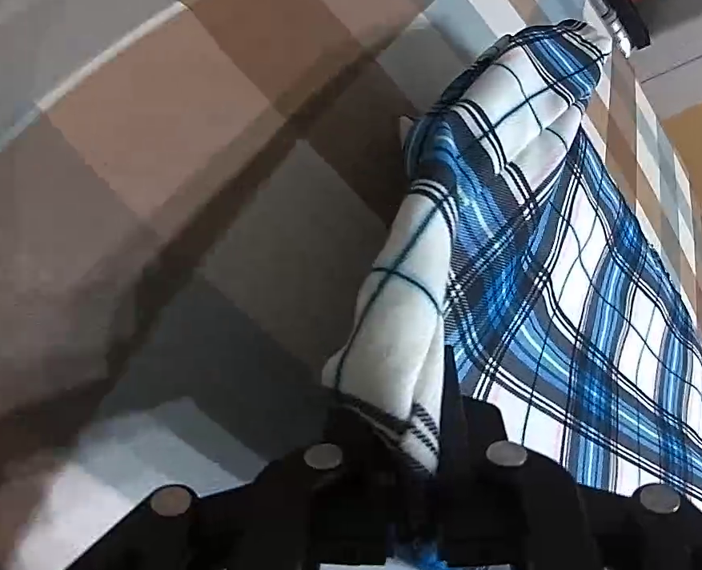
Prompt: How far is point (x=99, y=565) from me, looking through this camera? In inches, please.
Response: 2.3 in

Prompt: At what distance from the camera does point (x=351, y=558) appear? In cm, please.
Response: 7.4 cm

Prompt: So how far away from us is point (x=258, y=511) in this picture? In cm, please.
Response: 7.3 cm

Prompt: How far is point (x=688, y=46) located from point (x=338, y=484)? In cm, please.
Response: 152.2 cm

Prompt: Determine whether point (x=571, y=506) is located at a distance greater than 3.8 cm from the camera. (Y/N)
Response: Y

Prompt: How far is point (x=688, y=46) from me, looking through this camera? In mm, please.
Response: 1035 mm

